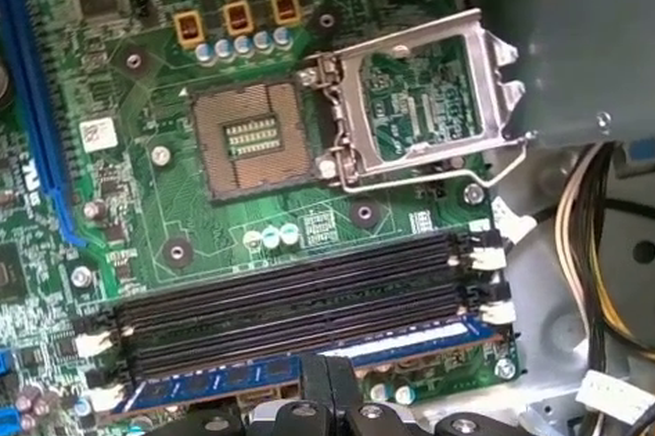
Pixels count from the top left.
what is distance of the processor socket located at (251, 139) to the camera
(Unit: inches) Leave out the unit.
8.3
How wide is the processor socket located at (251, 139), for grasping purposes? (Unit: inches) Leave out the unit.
1.6
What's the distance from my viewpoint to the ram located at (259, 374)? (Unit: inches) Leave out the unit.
7.8
